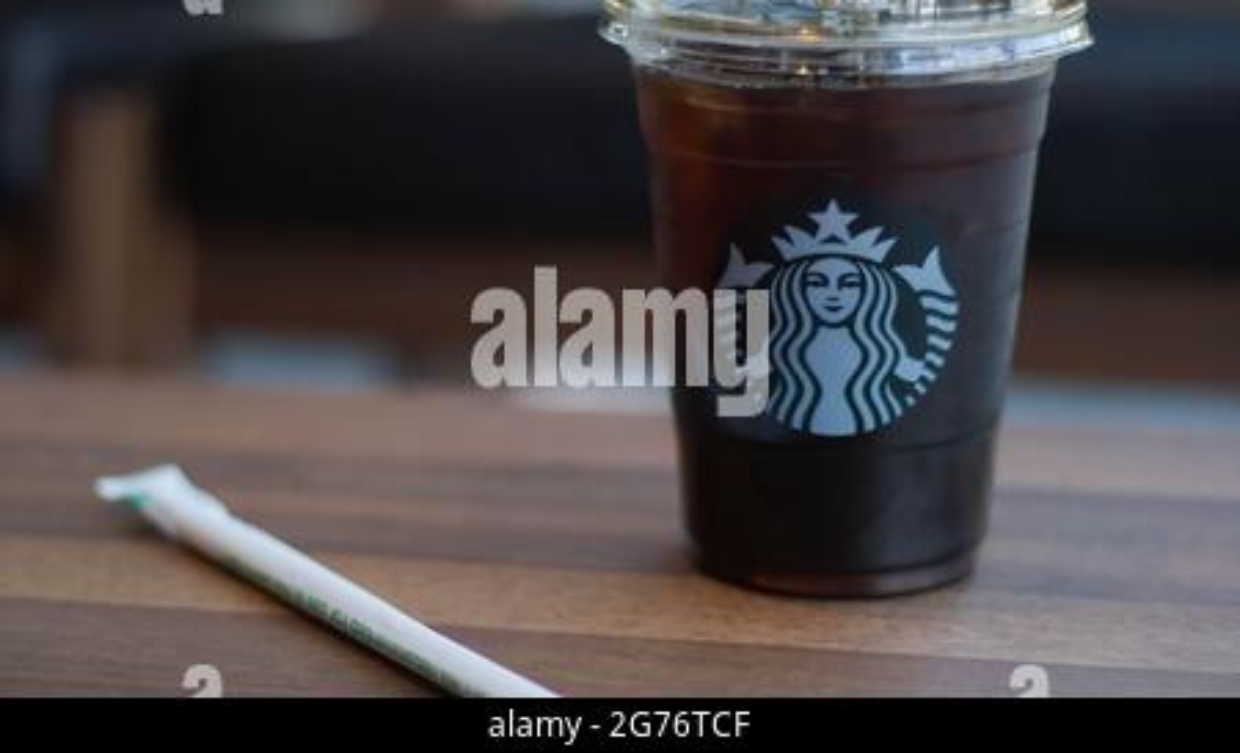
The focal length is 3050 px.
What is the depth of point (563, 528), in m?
0.65
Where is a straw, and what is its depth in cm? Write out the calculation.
Pixel: (307, 583)
Opposite edges: (103, 478), (549, 693)
Span in the image = sqrt((549 - 103)^2 + (693 - 478)^2) = 495 px
True span ≈ 9.8 cm
Depth = focal length * true span / span in the image = 3050 * 9.8 / 495 = 60.4 cm
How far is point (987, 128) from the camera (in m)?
0.58
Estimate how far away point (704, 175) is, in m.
0.59
